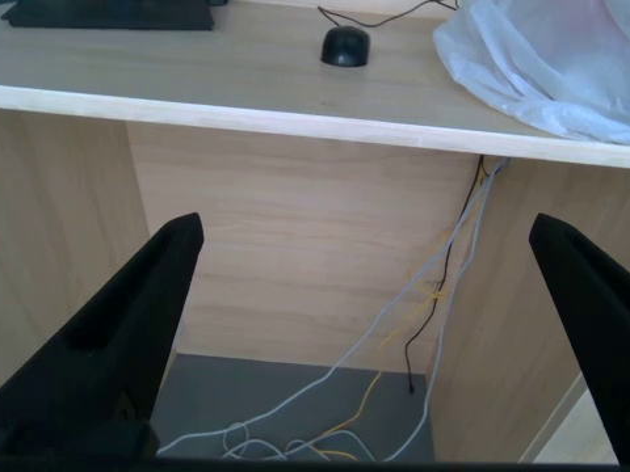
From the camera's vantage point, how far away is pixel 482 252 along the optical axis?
80.7cm

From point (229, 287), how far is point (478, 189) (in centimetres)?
61.1

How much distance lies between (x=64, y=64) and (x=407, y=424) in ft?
3.324

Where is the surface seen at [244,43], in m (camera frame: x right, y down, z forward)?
(-0.079, -0.217, 0.496)

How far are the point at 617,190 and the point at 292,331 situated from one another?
33.00 inches

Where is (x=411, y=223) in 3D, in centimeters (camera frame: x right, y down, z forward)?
(19.9, -2.4, 87.7)

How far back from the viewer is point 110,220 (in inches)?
31.48

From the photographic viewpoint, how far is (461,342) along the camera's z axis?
89.1 centimetres

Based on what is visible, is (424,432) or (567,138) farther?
(424,432)

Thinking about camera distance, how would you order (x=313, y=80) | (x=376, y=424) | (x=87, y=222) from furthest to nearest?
(x=376, y=424) > (x=87, y=222) > (x=313, y=80)

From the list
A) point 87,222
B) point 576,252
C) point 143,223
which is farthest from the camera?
point 143,223

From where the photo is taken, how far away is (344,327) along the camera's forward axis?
1.095 m

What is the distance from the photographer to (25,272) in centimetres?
61.9

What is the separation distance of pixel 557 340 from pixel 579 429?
0.393ft

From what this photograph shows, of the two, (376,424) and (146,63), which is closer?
(146,63)

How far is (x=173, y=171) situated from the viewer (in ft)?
2.826

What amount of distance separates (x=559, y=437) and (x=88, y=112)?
64.8 cm

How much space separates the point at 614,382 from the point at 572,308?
0.022 metres

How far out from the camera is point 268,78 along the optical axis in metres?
0.397

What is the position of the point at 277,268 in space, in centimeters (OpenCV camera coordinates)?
(-8.4, 7.6, 99.3)

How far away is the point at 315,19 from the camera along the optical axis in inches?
24.94

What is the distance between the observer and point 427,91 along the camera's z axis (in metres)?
0.386

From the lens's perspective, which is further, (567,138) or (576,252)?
(567,138)
